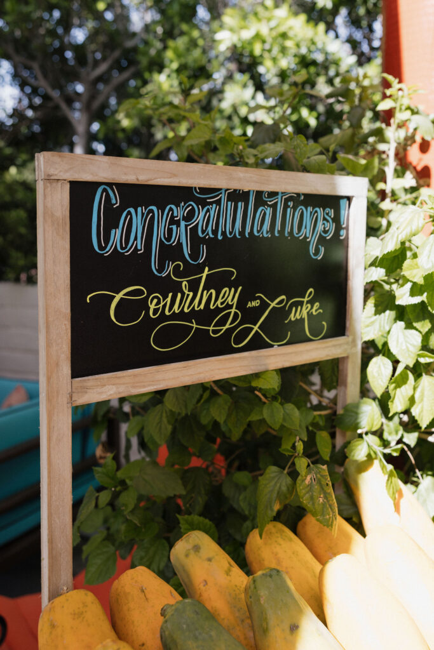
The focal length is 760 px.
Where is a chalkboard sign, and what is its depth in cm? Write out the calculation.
Position in the image: (182, 292)
Edges: (42, 389), (361, 178)
Apparent size = √((361 − 42)² + (389 − 178)²) = 382 px
Real size ≈ 59.5 cm
Distance from the camera = focal length × real size ÷ apparent size = 760 × 59.5 ÷ 382 = 118.4 cm
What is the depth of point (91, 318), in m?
1.094
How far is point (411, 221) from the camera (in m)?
1.246
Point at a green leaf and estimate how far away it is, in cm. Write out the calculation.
Position in the image: (272, 494)
Edges: (260, 536), (281, 469)
Apparent size = √((281 − 260)² + (536 − 469)²) = 70 px
Real size ≈ 11.5 cm
Distance from the camera = focal length × real size ÷ apparent size = 760 × 11.5 ÷ 70 = 124.9 cm
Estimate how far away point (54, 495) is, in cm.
107.8
